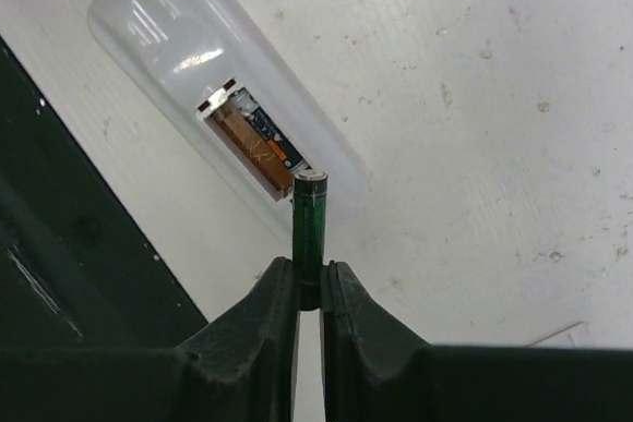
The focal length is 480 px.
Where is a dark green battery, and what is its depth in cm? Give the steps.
Pixel: (310, 181)
Endpoints: (309, 169), (309, 310)
Span in the image = 310 - 169 = 141 px
True span ≈ 4.2 cm
Depth = focal length * true span / span in the image = 480 * 4.2 / 141 = 14.3 cm
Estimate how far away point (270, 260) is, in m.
0.237
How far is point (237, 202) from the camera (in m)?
0.225
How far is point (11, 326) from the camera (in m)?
0.247
